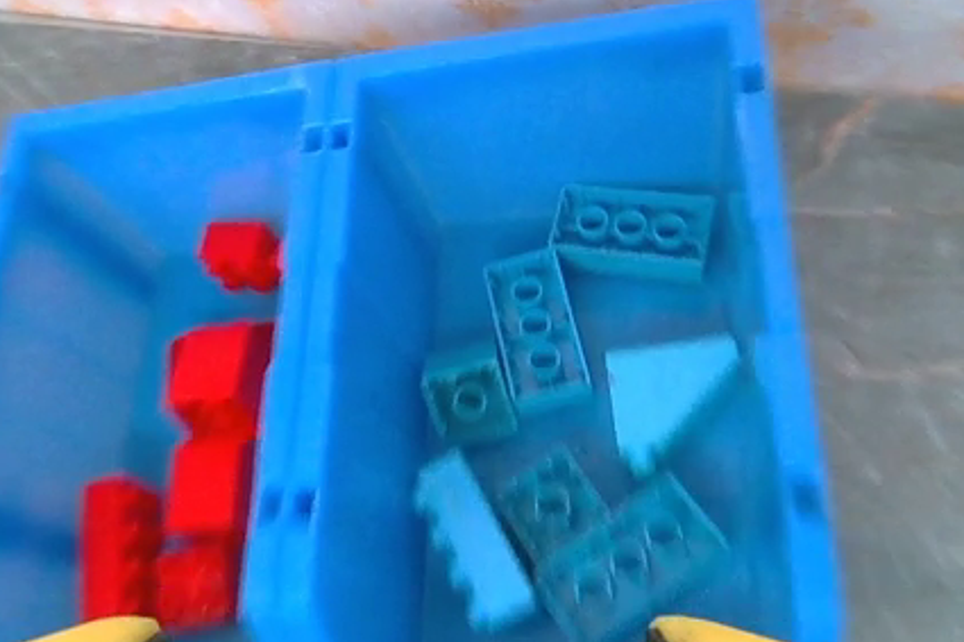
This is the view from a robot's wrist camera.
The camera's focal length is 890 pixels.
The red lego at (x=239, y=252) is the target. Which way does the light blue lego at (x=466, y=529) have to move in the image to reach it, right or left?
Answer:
Left
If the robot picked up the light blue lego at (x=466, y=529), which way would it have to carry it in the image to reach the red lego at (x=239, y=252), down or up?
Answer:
Up
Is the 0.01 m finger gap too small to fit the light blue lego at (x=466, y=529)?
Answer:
Yes
